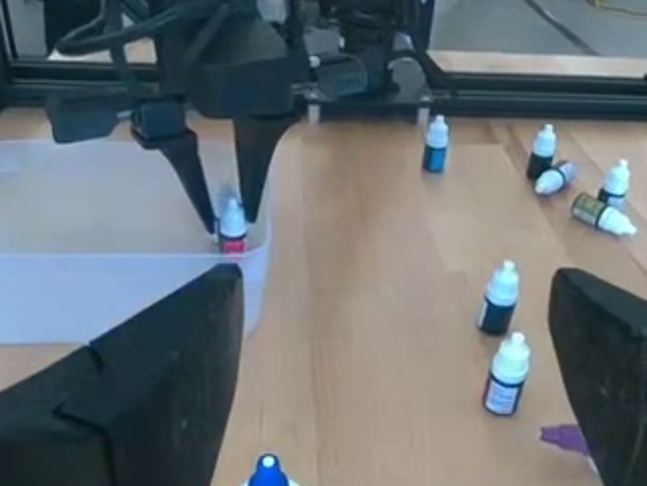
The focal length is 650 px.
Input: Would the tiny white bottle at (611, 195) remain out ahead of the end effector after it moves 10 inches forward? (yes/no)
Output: yes
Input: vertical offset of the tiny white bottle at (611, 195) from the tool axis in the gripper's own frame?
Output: down 4.7 inches
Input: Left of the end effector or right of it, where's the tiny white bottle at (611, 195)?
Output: right
